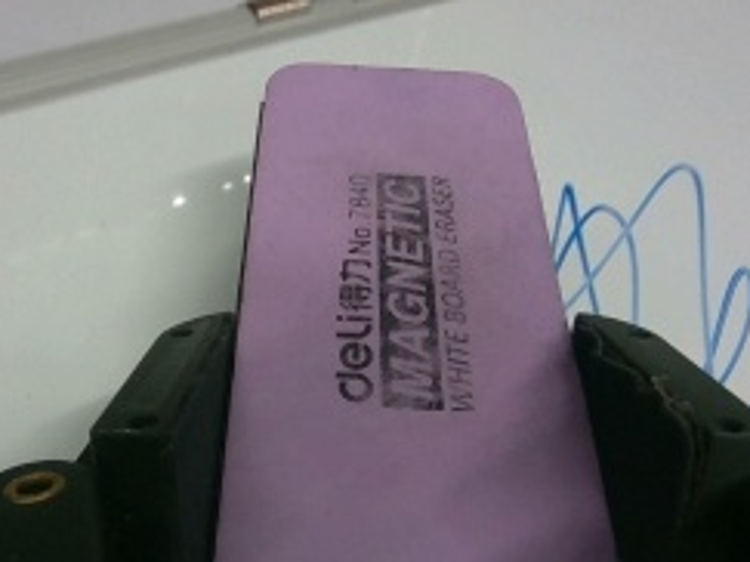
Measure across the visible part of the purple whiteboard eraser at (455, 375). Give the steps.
Actual span: about 4.5 cm
Endpoints: (235, 372), (575, 377)
Span in pixels = sqrt((575 - 235)^2 + (377 - 372)^2) = 340 px
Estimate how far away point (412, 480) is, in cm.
8.1
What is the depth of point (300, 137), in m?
0.109
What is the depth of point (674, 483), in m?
0.071
